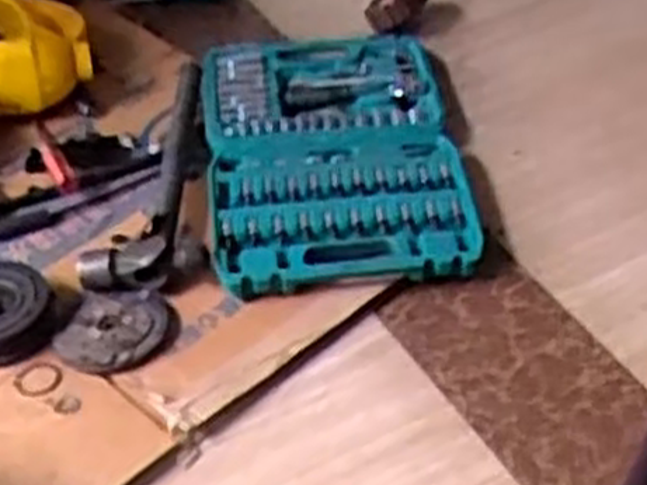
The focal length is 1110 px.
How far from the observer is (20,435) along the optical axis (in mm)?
924

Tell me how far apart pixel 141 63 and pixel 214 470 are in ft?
1.883

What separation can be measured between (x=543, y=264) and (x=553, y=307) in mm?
51

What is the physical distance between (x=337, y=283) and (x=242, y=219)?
0.374 feet

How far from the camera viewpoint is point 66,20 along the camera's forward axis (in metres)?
1.244

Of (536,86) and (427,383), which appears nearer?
(427,383)

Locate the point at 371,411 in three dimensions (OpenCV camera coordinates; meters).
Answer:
(0.041, 0.144, 0.935)

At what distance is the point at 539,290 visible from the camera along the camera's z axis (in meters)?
1.022

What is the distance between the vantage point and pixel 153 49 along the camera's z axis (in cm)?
130.0

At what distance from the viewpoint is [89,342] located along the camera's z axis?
96.9 centimetres

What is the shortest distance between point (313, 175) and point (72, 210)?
0.243 meters

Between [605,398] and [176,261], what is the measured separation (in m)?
0.400

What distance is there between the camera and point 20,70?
1160mm

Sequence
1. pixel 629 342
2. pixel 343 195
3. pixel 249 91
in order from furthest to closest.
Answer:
pixel 249 91 → pixel 343 195 → pixel 629 342

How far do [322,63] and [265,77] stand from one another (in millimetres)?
68

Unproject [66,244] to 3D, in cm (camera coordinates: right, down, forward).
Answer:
(-25.0, 0.3, 109.2)

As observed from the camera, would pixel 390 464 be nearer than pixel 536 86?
Yes

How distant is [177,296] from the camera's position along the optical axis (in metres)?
1.012

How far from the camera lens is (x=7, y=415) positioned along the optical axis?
3.080 ft

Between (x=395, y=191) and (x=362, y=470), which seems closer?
(x=362, y=470)

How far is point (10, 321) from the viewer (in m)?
0.982

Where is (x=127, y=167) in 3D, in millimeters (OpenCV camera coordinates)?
(-199, -76, 1141)

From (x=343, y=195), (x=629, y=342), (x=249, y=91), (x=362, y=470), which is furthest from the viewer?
(x=249, y=91)
